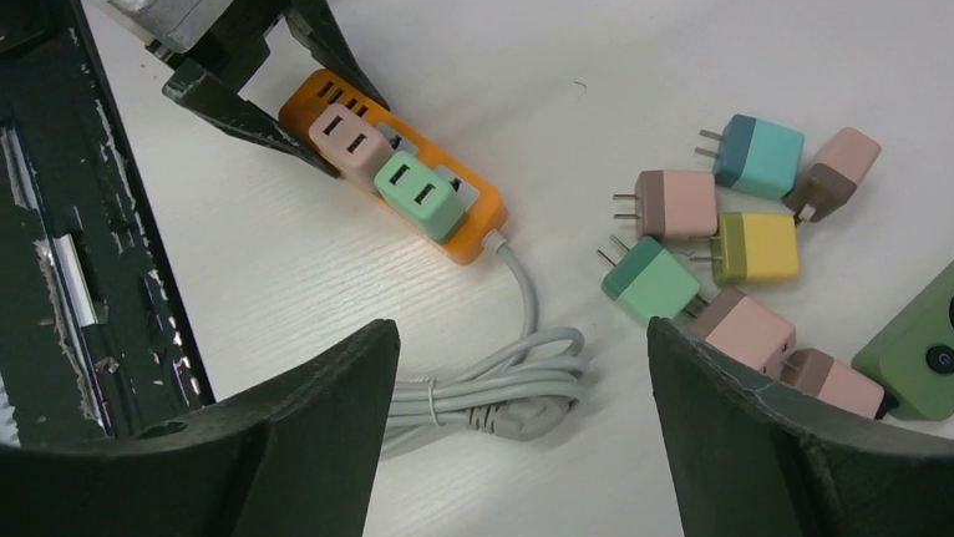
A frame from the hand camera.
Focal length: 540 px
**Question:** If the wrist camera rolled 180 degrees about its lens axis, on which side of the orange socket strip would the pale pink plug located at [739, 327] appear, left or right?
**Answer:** left

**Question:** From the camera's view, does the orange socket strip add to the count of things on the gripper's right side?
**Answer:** no

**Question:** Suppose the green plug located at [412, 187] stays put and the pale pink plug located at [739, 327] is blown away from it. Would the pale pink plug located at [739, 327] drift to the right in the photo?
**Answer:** yes

